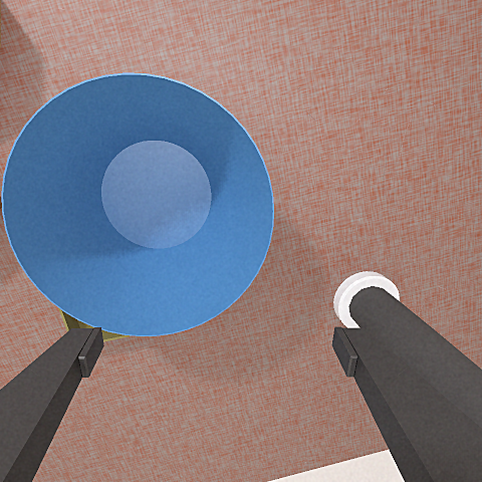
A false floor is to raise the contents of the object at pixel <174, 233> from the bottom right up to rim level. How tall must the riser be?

127 millimetres.

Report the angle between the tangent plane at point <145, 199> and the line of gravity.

90 deg.

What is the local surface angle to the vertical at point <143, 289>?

23 deg.

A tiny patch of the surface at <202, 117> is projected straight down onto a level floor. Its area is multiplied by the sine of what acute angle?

21 deg.

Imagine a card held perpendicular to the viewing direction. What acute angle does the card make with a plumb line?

71 deg.

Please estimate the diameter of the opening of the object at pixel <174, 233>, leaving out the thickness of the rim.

241 millimetres.

